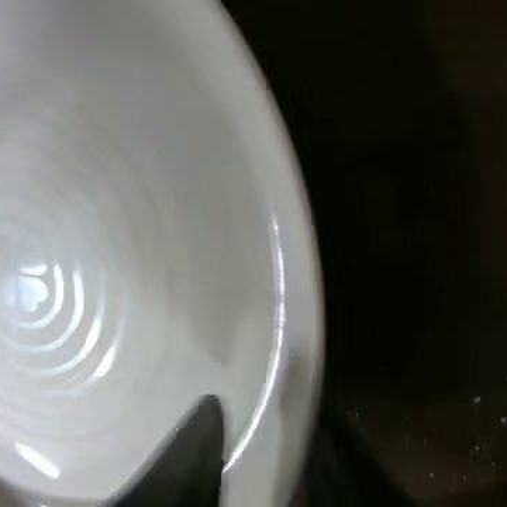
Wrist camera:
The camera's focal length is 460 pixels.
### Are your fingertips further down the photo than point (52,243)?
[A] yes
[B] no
[A] yes

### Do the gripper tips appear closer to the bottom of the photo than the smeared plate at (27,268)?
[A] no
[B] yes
[B] yes

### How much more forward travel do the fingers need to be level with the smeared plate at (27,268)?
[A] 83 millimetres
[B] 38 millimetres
[B] 38 millimetres

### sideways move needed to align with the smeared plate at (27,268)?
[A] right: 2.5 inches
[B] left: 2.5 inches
[B] left: 2.5 inches

